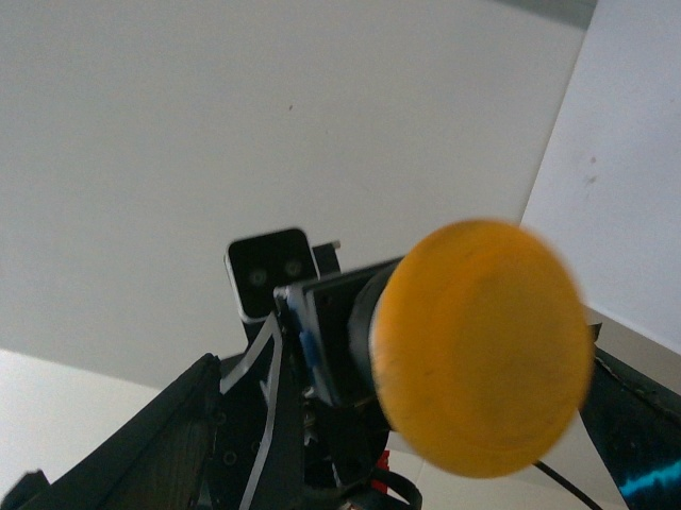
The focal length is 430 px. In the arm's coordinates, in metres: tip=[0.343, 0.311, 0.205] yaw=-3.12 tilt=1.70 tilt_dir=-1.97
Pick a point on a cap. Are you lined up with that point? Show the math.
Cap: at (484, 344)
Spot straight below the gripper: right of the image
Offset right in the image: about 0.016 m (as if seen from straight overhead; perspective puts the point's pixel left of the landing spot)
Offset up in the image: about -0.035 m
Image right, in the arm's axes = (cos(yaw), sin(yaw)) = (cos(-3.12), sin(-3.12)) = (-1.000, -0.022)
Image up, in the arm's axes = (-sin(yaw), cos(yaw)) = (0.022, -1.000)
Move = offset right * image right + offset up * image up = 0.016 * (-1.000, -0.022) + (-0.035) * (0.022, -1.000) = (-0.017, 0.035) m
Goal = tip + move = (0.343, 0.311) + (-0.017, 0.035) = (0.326, 0.346) m
Length of the move = sqrt((-0.017)^2 + 0.035^2) = 0.039 m
Lined up (within 0.02 m)? 0.039 >= 0.02, so no
